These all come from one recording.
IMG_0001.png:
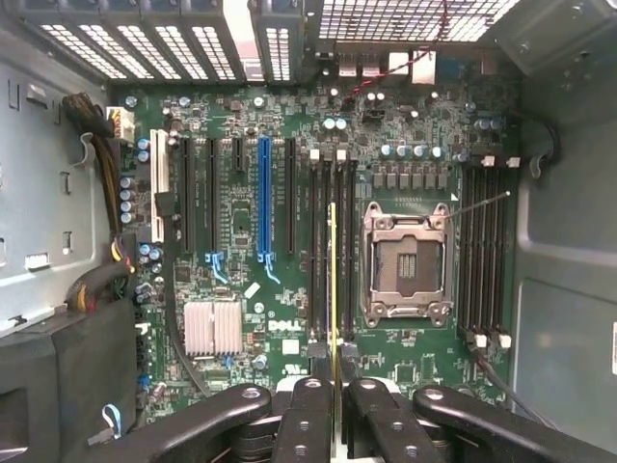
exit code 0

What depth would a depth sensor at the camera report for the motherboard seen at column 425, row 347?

12.7 inches or so.

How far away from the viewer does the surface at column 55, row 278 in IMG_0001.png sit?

9.2 inches from the camera.

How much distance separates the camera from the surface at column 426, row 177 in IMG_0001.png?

Close to 12.1 inches.

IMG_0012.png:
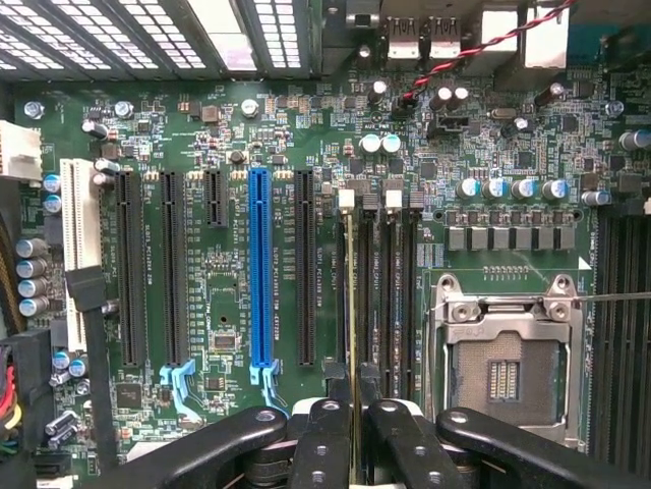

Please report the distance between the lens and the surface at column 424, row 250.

7.6 inches from the camera.

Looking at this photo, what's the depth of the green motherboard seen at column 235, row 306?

Close to 7.6 inches.

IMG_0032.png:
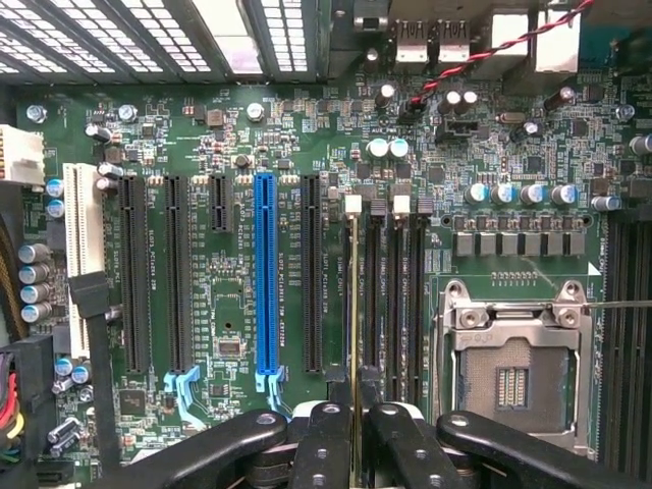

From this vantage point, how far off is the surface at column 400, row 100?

That's 7.3 inches.

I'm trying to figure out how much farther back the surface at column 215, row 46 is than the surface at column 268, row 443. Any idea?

I'd say 2.3 inches.

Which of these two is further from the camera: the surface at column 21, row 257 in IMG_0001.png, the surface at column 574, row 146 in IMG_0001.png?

I think the surface at column 574, row 146 in IMG_0001.png.

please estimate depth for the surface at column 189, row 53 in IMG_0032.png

About 6.1 inches from the camera.

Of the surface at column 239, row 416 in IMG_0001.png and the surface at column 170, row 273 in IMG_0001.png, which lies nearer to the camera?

Looks like the surface at column 239, row 416 in IMG_0001.png.

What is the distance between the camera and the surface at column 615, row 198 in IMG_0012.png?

I'd say 7.5 inches.

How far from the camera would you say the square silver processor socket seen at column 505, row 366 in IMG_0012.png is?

Estimated at 7.6 inches.

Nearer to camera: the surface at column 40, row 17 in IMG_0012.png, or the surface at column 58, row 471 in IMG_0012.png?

The surface at column 40, row 17 in IMG_0012.png is closer.

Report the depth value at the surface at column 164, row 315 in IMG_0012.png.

About 7.4 inches.

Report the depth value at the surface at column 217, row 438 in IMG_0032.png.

It's roughly 3.5 inches from the lens.

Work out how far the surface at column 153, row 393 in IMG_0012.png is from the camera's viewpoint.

It's roughly 7.8 inches from the lens.

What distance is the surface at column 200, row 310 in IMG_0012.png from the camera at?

7.6 inches.

